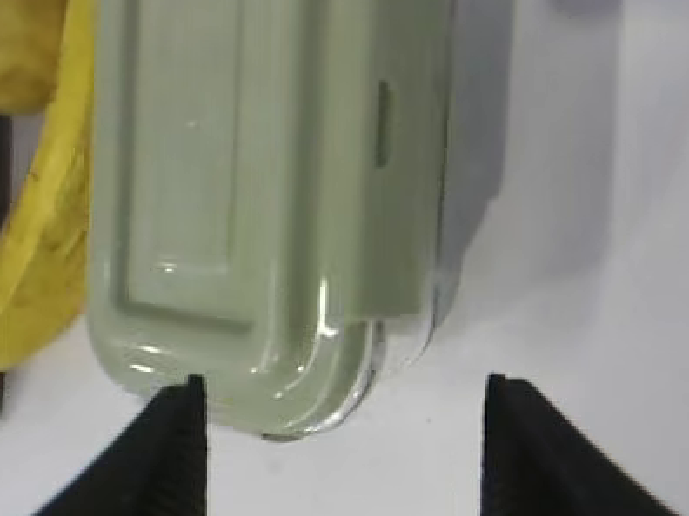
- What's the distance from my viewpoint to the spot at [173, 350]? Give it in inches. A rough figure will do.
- 8 in
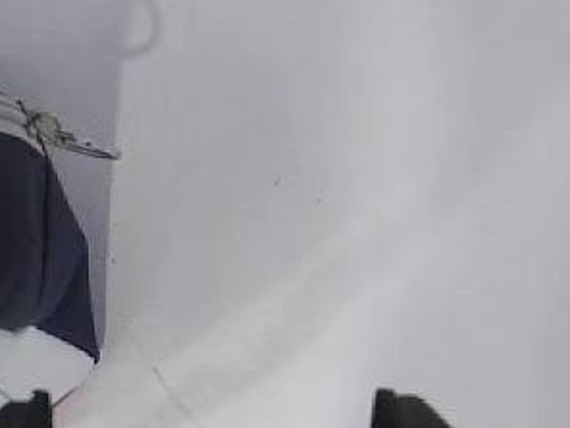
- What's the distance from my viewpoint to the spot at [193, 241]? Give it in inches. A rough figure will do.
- 14 in
